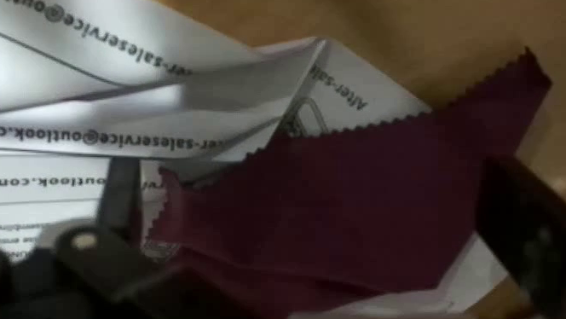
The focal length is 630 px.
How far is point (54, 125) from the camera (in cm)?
20.3
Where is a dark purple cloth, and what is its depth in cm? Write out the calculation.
Location: (338, 213)
Edges: (340, 132), (394, 292)
Span in pixels = √((394 - 340)² + (292 - 132)²) = 169 px
True span ≈ 6.1 cm
Distance from the camera = focal length × true span / span in pixels = 630 × 6.1 / 169 = 22.7 cm
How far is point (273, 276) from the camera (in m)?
0.217
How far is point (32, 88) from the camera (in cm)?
20.2
